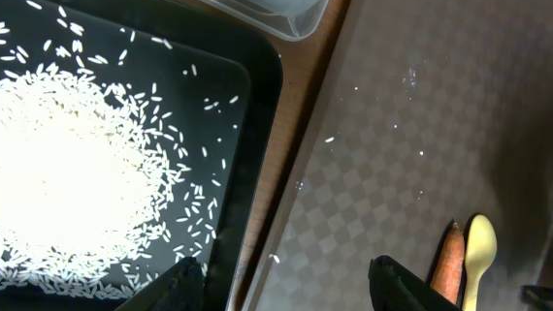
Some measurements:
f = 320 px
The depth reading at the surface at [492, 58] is 26.5 cm.
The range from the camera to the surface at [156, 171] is 20.0 cm.
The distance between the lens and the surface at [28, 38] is 17.7 cm.
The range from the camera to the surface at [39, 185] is 18.3 cm.
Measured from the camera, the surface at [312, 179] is 22.9 cm away.
